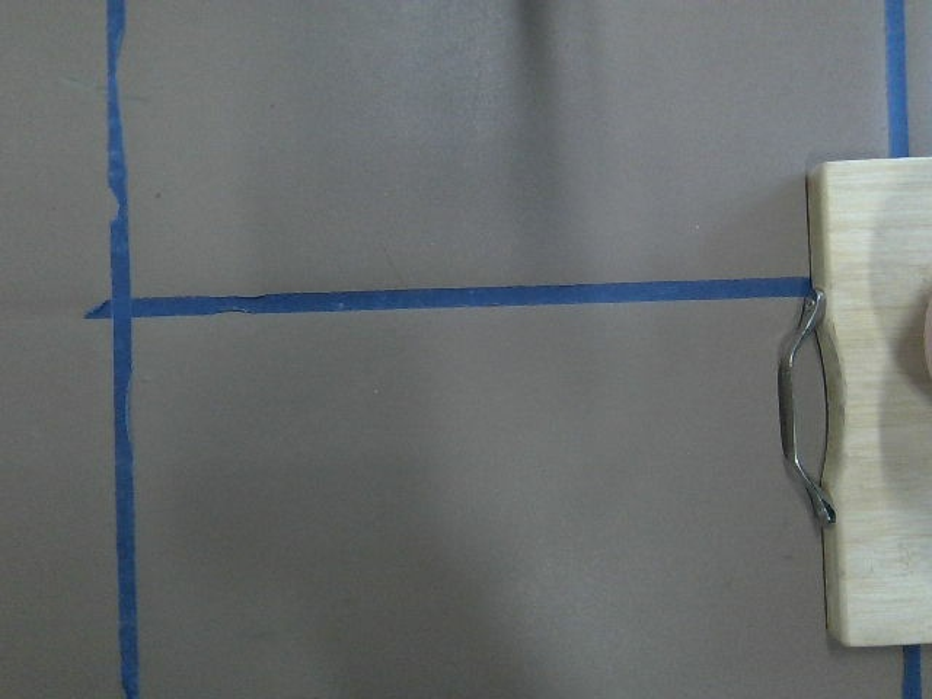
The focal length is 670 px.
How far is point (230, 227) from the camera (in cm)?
34.7
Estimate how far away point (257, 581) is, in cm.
34.8
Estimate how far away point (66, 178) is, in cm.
34.8
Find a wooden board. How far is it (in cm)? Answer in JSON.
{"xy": [868, 204], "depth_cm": 32.9}
